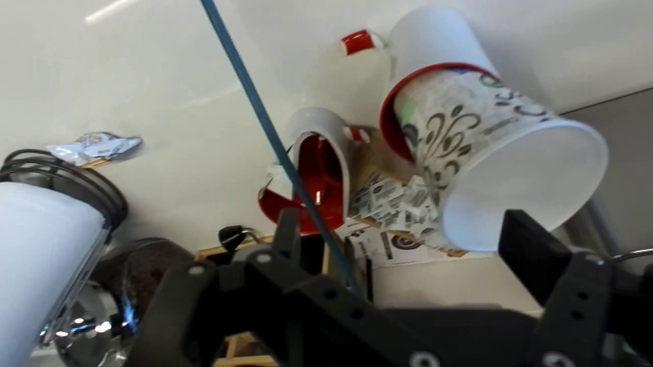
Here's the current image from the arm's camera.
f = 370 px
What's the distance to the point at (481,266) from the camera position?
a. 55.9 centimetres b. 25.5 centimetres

a. 55.9 centimetres

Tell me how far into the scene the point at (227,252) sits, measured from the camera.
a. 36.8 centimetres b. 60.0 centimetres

b. 60.0 centimetres

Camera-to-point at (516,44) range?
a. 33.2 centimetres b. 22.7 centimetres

a. 33.2 centimetres

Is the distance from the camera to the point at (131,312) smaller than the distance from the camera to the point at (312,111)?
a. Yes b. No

b. No

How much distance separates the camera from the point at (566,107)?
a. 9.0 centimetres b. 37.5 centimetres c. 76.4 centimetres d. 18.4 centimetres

b. 37.5 centimetres

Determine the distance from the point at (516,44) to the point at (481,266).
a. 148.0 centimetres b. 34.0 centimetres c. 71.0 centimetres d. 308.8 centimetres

b. 34.0 centimetres

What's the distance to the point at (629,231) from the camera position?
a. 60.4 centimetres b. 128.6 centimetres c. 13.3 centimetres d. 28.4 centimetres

d. 28.4 centimetres

